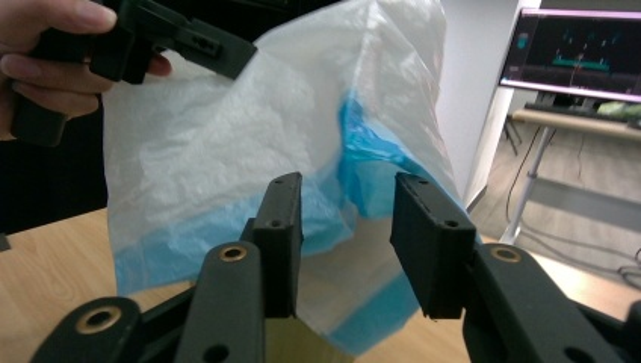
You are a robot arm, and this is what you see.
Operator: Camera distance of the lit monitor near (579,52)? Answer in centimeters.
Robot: That's 146.6 cm.
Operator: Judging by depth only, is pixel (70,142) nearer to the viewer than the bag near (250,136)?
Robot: no
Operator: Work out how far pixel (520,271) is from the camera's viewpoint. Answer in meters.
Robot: Its depth is about 0.062 m.
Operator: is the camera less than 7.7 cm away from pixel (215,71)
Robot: no
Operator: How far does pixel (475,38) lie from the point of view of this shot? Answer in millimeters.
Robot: The camera is 1615 mm from pixel (475,38).
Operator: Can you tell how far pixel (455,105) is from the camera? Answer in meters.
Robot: 1.742 m, roughly.
